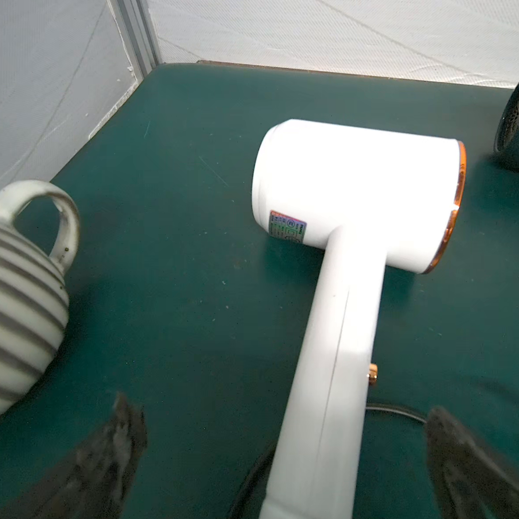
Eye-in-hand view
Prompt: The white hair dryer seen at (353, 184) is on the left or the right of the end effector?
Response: right

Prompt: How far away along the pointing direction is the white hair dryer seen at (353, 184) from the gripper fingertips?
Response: 9.2 cm

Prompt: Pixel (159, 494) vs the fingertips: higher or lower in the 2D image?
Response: lower

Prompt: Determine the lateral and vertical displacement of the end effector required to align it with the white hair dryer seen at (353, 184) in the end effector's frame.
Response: right 3.8 cm / up 4.9 cm

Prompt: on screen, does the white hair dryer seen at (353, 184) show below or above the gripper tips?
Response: above

